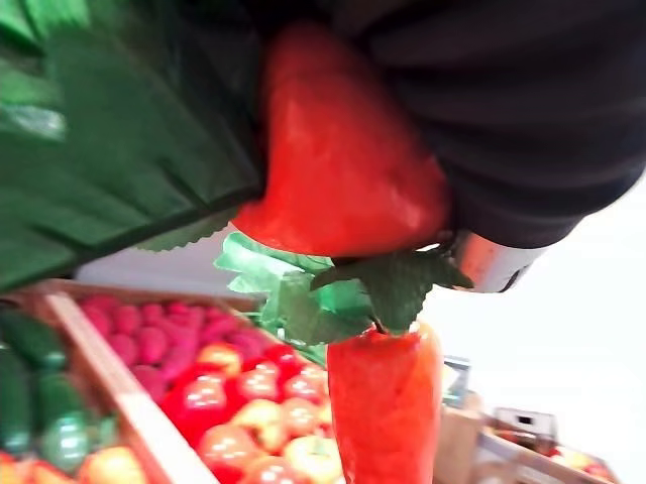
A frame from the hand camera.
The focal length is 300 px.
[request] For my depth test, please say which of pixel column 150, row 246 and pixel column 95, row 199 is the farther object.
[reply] Looking at pixel column 150, row 246 and pixel column 95, row 199, the one further back is pixel column 150, row 246.
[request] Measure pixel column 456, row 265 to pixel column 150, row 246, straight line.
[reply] The estimated distance from pixel column 150, row 246 to pixel column 456, row 265 is 0.120 m.
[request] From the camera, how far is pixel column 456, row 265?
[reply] The depth of pixel column 456, row 265 is 0.110 m.
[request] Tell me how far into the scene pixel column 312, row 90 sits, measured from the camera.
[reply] The depth of pixel column 312, row 90 is 0.088 m.
